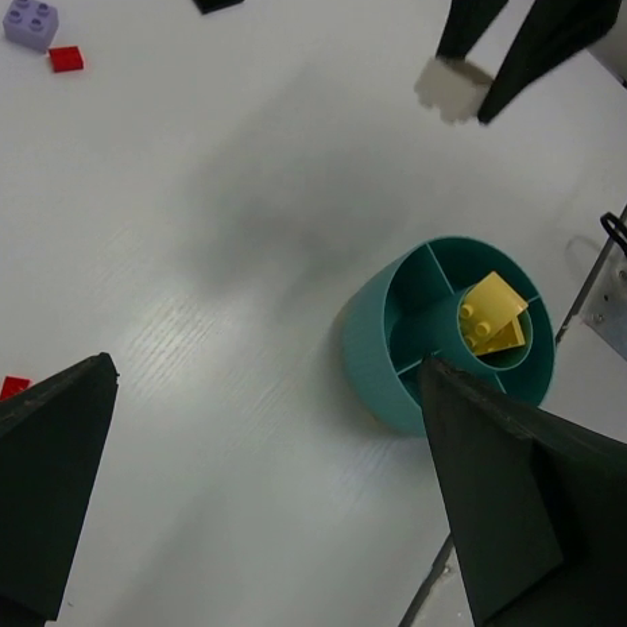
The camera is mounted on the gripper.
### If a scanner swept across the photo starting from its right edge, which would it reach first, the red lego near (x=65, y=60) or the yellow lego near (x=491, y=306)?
the yellow lego

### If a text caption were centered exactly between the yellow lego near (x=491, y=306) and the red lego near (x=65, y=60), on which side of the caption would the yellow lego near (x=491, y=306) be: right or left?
right

